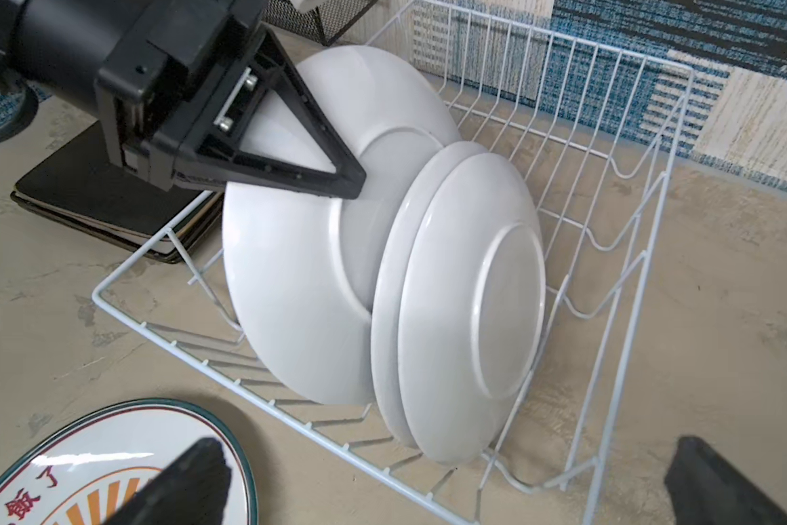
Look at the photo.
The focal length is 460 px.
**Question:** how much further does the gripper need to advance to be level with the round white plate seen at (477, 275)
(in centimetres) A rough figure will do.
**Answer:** About 17 centimetres

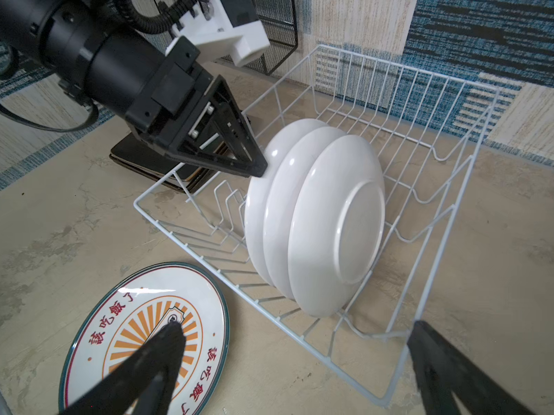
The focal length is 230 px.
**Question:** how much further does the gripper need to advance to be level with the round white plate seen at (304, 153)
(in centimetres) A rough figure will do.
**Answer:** About 15 centimetres

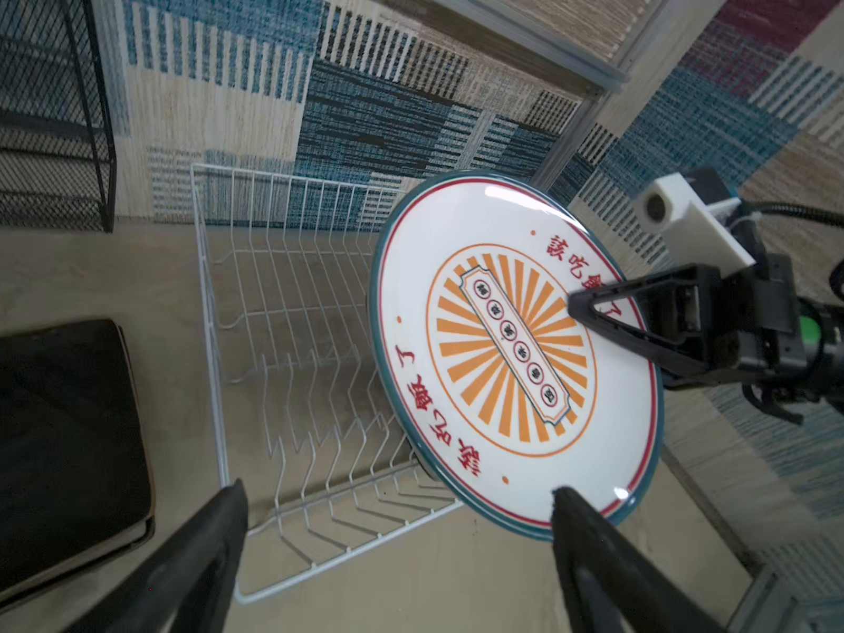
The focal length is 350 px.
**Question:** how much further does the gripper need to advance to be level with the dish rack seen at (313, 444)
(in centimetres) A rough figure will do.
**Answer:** About 23 centimetres

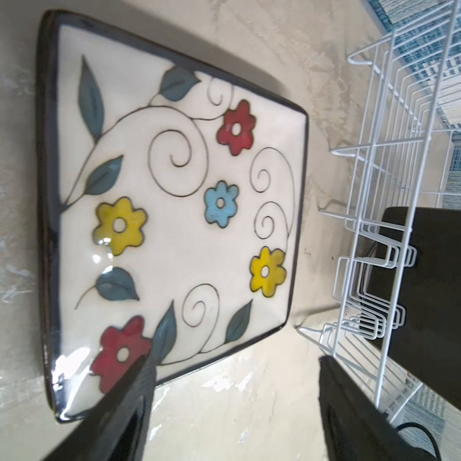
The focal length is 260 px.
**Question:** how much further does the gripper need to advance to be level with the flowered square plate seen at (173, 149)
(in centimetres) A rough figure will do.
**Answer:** About 12 centimetres

